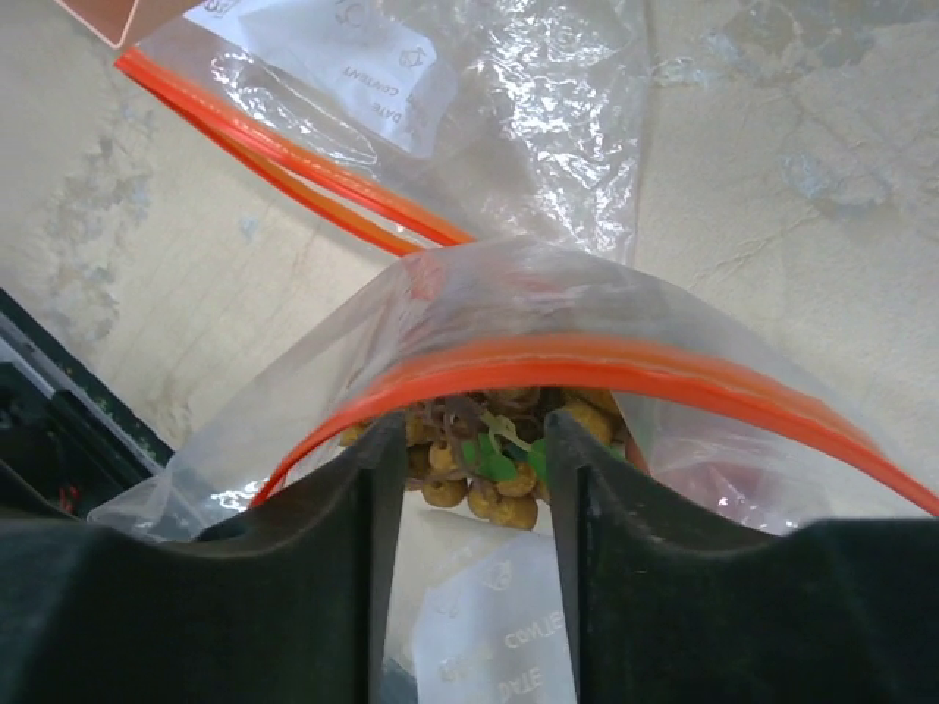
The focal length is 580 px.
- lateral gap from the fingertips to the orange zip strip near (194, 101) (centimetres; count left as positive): 12.1
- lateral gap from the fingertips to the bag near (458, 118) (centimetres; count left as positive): 1.0
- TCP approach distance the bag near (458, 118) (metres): 0.225
